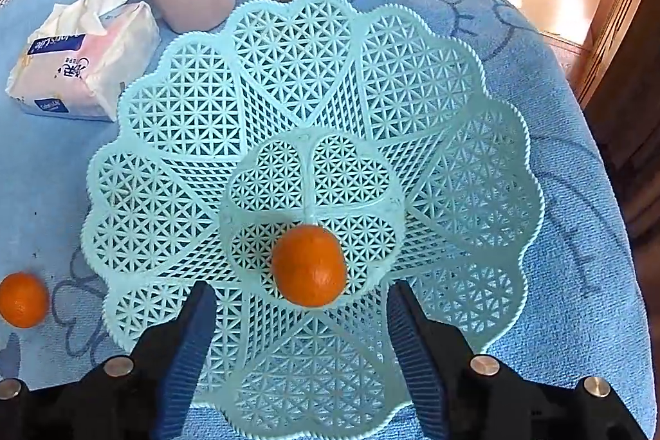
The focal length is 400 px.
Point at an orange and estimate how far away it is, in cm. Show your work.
Pixel: (307, 262)
Opposite edges: (295, 226), (322, 306)
Span in the image = sqrt((322 - 295)^2 + (306 - 226)^2) = 84 px
Physical span: about 3.9 cm
Depth = focal length * physical span / span in the image = 400 * 3.9 / 84 = 18.6 cm
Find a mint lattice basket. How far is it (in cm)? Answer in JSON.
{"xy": [336, 116], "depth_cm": 23.9}
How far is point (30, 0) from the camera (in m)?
0.37
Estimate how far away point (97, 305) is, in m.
0.22
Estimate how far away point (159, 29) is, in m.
0.31
